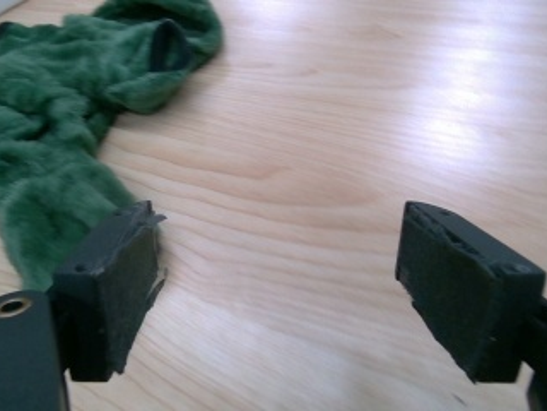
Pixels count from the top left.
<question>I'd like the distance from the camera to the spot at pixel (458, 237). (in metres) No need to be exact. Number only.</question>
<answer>0.08</answer>
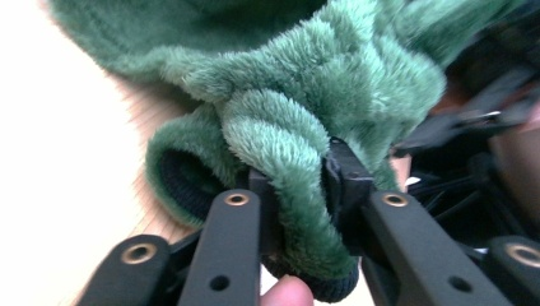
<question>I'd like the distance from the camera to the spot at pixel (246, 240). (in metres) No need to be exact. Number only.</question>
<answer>0.06</answer>
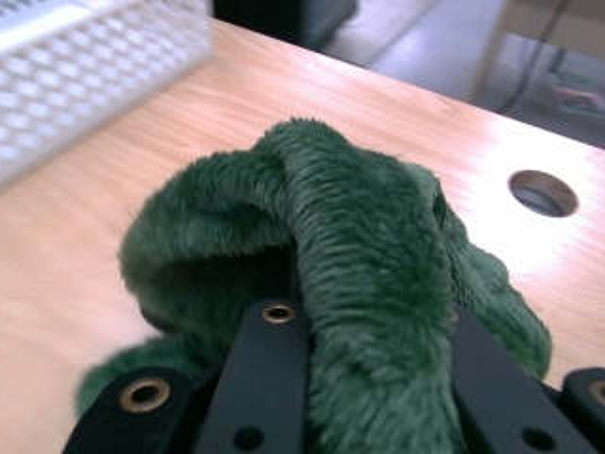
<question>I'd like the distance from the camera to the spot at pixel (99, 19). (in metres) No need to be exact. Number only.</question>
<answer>0.28</answer>
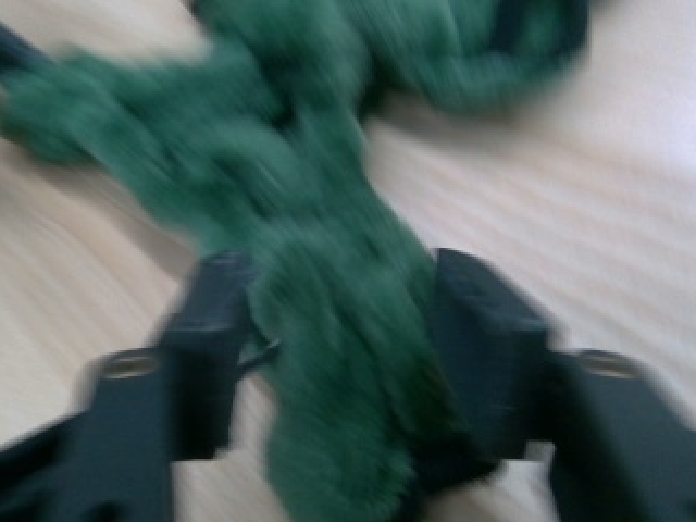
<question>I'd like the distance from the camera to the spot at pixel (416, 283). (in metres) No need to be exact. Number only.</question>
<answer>0.12</answer>
